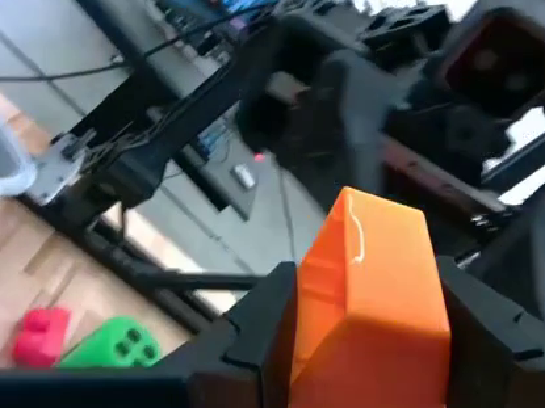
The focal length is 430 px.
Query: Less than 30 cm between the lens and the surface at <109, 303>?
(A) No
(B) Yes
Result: A
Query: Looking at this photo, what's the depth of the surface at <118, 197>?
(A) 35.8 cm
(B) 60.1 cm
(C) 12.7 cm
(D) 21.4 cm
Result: B
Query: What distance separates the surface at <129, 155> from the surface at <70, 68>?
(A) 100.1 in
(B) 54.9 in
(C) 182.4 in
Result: A
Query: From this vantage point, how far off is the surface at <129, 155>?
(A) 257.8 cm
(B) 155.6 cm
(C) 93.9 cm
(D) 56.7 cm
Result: D
